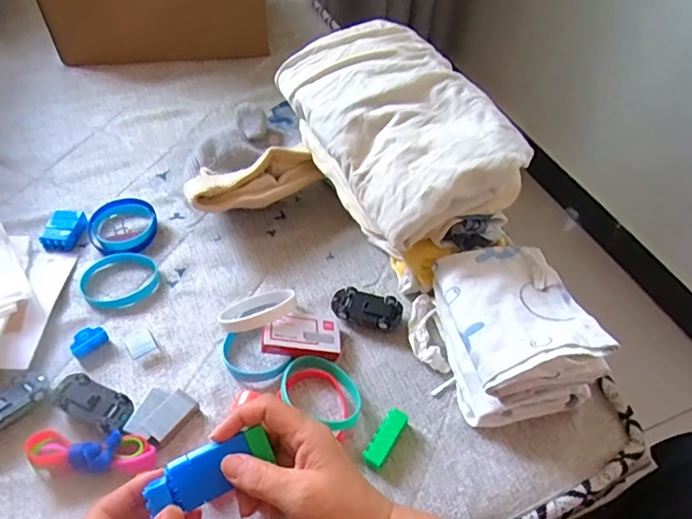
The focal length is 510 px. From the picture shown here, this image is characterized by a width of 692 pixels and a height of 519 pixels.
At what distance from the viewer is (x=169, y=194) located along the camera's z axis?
587 mm

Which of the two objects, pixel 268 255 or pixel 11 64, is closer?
pixel 268 255

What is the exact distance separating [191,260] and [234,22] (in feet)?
1.376

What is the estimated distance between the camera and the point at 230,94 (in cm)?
72.9

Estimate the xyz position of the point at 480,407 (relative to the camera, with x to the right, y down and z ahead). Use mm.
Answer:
(108, 118, 413)

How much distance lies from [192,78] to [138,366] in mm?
475

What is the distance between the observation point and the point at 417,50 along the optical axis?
0.507m

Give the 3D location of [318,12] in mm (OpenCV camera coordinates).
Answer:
(-48, -432, 896)

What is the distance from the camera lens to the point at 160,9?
734 millimetres

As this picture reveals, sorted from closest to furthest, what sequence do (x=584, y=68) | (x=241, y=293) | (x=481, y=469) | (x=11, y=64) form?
(x=481, y=469)
(x=241, y=293)
(x=11, y=64)
(x=584, y=68)

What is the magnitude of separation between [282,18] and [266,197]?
0.489m

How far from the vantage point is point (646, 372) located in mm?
955

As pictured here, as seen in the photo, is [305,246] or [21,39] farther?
[21,39]

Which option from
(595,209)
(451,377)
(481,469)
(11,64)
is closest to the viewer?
(481,469)

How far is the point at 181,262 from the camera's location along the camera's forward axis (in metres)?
0.525

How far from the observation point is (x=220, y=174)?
544 millimetres

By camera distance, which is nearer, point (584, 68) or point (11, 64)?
point (11, 64)

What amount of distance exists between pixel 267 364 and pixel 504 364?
0.670 feet

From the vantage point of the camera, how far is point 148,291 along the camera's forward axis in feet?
1.638

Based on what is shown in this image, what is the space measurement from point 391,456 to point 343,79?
34.0 centimetres

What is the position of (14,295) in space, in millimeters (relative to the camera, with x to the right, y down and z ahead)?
(-297, 32, 453)

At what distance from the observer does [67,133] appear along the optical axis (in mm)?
654

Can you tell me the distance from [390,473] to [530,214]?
97.5 centimetres
